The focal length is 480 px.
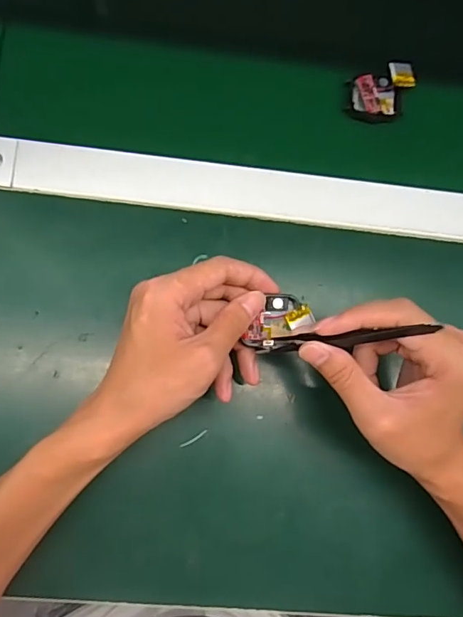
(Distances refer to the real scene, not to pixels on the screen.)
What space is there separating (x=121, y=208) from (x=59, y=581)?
0.279 m

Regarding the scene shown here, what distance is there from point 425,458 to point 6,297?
31.4 cm

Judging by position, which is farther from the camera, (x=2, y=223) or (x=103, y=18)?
(x=103, y=18)

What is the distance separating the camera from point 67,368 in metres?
0.354

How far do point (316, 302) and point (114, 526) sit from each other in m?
0.228

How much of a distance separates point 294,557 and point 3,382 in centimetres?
25.2

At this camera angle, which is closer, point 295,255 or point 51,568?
point 51,568

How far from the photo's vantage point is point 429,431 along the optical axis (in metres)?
0.283

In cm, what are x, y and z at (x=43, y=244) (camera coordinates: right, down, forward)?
(-14.5, -4.9, 36.9)

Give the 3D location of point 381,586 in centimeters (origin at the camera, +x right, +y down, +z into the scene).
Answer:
(11.4, 21.1, 35.3)

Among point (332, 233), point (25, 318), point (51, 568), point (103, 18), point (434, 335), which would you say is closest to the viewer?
point (434, 335)

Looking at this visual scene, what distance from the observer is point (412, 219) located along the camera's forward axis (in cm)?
40.0

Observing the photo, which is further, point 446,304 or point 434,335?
point 446,304

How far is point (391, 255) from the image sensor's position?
0.400 meters

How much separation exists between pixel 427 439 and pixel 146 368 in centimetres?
17.4

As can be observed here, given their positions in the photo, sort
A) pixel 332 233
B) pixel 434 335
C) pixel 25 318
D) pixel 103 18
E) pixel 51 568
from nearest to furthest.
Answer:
pixel 434 335 → pixel 51 568 → pixel 25 318 → pixel 332 233 → pixel 103 18

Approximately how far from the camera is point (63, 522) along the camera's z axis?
32.4 centimetres

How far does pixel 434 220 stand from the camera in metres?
0.402

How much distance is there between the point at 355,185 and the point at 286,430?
20.2 cm

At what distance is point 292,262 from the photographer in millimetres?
389

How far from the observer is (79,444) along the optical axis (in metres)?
0.279

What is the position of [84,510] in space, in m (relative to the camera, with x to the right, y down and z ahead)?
(-0.105, 0.144, 0.331)

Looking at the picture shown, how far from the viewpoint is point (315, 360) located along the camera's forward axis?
297mm
